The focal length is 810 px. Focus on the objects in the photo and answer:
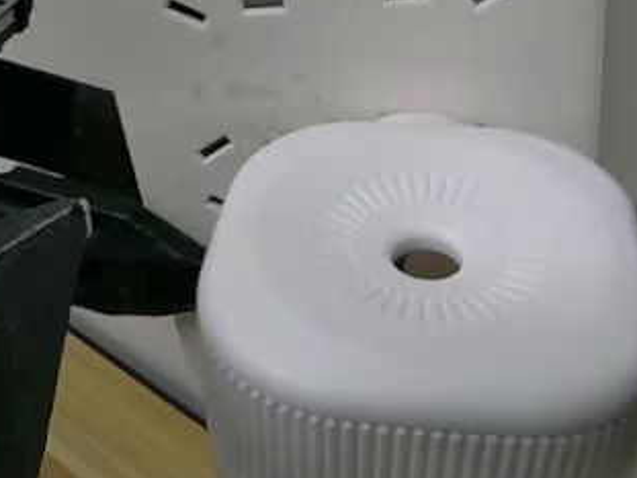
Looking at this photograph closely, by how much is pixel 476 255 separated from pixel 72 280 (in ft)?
0.16

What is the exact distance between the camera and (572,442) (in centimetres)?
8.6

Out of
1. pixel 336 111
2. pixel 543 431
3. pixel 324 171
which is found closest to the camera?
pixel 543 431

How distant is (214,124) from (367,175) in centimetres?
4.2

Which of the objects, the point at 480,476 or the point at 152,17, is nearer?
the point at 480,476

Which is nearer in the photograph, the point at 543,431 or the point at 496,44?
the point at 543,431

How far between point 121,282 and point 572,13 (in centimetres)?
9.1

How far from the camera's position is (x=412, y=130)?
0.364 feet

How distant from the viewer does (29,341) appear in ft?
0.27

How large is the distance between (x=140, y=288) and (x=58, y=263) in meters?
0.06

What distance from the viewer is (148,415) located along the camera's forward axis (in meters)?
0.43

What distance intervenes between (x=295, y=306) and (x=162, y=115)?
0.204 ft

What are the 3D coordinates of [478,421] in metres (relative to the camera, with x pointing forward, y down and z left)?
(0.084, 0.018, -0.016)

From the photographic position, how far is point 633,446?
3.64 inches

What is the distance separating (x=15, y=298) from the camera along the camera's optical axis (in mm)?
81

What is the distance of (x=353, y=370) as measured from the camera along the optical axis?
8.5cm

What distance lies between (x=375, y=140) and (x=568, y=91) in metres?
0.03

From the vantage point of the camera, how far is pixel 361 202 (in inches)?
3.97

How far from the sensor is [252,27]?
0.408 feet

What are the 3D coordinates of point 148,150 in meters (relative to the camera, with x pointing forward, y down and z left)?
(0.145, -0.016, 0.031)

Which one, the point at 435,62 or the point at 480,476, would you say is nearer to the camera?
the point at 480,476

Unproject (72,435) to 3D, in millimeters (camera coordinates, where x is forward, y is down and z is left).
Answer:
(421, 100, 126)

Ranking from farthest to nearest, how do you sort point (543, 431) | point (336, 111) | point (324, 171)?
point (336, 111) → point (324, 171) → point (543, 431)
